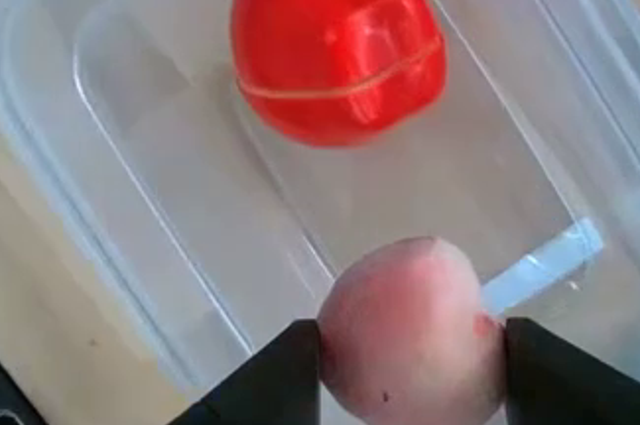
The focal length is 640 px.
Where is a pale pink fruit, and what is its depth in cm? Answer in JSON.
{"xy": [410, 333], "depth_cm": 9.4}
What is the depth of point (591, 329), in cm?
21.3
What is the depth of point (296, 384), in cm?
8.1
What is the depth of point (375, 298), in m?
0.098
